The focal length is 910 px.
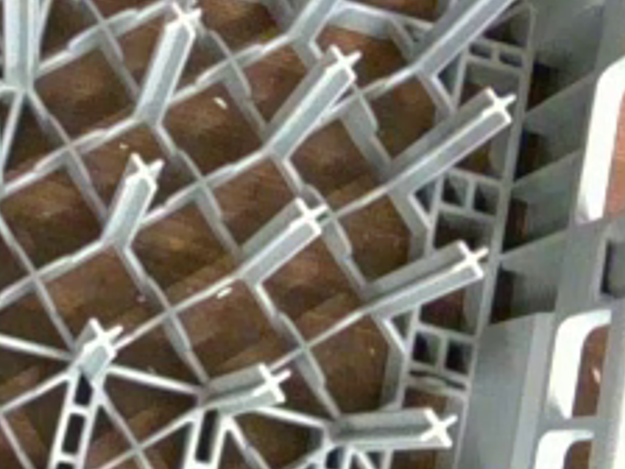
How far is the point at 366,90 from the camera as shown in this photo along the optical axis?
1.317ft

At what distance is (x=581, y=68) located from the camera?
1.322 ft

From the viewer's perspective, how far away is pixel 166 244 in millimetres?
367

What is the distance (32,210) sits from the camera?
354 mm

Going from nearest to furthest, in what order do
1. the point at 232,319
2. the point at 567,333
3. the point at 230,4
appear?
the point at 567,333 → the point at 232,319 → the point at 230,4

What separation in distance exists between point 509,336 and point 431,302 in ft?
0.117

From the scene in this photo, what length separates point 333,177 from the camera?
1.299ft

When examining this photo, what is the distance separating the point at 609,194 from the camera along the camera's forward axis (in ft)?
1.255

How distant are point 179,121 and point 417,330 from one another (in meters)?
0.128

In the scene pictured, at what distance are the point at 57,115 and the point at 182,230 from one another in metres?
0.070

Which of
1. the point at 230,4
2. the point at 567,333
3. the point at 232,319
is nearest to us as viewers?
the point at 567,333

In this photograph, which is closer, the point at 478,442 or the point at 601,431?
the point at 601,431

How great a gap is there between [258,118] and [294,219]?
8.6 centimetres

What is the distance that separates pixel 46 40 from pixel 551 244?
0.213 m

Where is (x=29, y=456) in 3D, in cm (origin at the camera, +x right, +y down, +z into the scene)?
(-10.5, 8.3, 32.4)

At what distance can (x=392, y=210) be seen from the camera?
15.67 inches

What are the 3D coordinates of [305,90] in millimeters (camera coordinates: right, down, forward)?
(-4, -50, 335)

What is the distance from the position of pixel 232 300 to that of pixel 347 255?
0.165 ft

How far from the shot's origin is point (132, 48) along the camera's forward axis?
38.1 centimetres

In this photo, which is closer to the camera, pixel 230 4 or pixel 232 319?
pixel 232 319

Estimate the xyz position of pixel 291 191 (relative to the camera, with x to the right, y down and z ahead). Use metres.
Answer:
(-0.010, -0.018, 0.386)

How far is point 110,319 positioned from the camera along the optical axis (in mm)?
352

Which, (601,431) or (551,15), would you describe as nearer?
(601,431)
